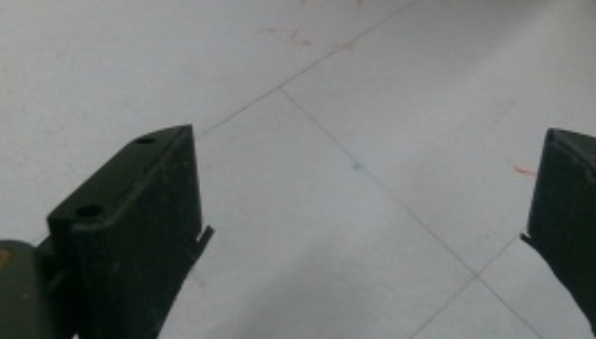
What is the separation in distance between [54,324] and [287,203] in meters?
0.089

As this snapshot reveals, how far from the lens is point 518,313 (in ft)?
0.426

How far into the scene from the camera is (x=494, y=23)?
19.1cm

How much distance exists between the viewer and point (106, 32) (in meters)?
0.194

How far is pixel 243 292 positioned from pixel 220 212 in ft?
0.089

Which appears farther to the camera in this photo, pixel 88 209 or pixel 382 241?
pixel 382 241

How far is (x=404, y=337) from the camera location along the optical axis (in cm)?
12.8

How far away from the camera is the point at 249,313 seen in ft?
0.438

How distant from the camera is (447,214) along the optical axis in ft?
0.484

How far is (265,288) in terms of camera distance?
13.7 cm

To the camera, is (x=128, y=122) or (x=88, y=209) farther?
(x=128, y=122)

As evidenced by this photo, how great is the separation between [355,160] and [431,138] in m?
0.028

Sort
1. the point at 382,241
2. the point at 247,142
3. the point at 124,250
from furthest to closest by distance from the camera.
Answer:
1. the point at 247,142
2. the point at 382,241
3. the point at 124,250

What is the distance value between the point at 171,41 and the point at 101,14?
3.3 centimetres

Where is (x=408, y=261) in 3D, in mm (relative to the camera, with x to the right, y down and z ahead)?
(33, 27, 140)

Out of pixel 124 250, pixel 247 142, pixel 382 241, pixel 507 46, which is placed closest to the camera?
pixel 124 250

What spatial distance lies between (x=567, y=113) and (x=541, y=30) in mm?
41

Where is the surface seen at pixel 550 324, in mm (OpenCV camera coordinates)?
(70, 43, 128)

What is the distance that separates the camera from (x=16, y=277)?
2.80 inches

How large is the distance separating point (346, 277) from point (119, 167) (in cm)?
7.3

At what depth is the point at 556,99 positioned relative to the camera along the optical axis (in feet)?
0.558

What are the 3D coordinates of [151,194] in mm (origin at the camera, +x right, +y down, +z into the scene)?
(-25, 4, 87)
